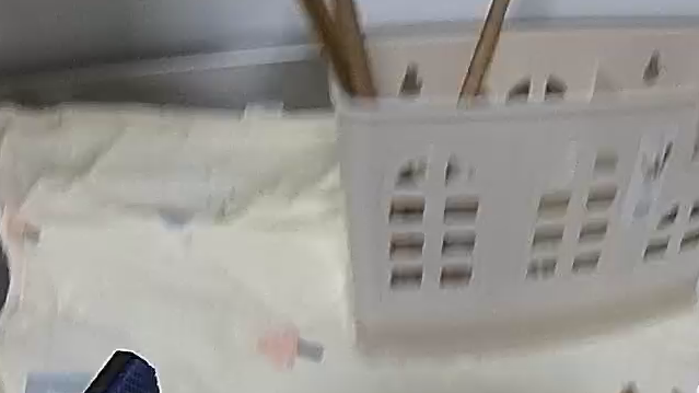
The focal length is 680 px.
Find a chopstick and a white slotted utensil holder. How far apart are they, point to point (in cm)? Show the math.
Chopstick: at (486, 36), depth ≈ 29.1 cm
White slotted utensil holder: at (559, 205), depth ≈ 28.0 cm
Difference across the image ≈ 7.9 cm
Depth difference = 29.1 − 28.0 = 1.1 cm
Straight-line distance = √(difference across the image² + depth difference²) = √(7.9² + 1.1²) = 8.0 cm
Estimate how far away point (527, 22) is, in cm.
39.7
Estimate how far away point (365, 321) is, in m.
0.312
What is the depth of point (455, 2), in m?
0.382
